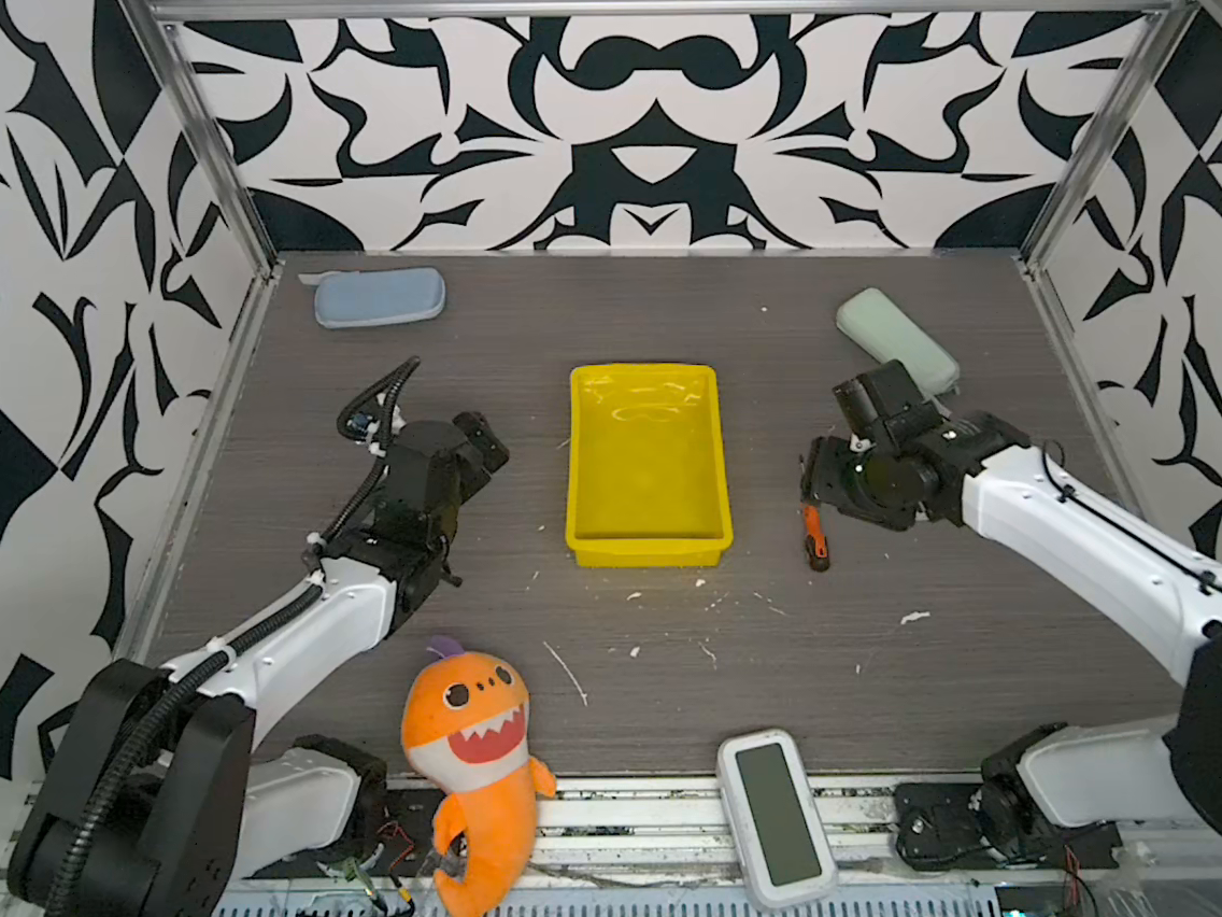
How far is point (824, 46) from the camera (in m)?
1.023
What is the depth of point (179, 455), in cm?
106.7
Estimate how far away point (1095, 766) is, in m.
0.570
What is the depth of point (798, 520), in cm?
95.8
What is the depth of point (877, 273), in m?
1.250
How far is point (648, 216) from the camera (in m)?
1.231
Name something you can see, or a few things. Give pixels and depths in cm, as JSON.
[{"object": "blue glasses case", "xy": [378, 296], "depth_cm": 114.6}, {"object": "orange shark plush toy", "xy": [466, 721], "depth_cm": 73.8}, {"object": "yellow plastic bin", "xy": [648, 484], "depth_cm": 99.3}, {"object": "white digital timer", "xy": [789, 858], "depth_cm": 70.0}]
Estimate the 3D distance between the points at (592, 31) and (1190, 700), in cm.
88.3
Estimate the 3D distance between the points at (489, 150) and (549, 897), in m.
0.884
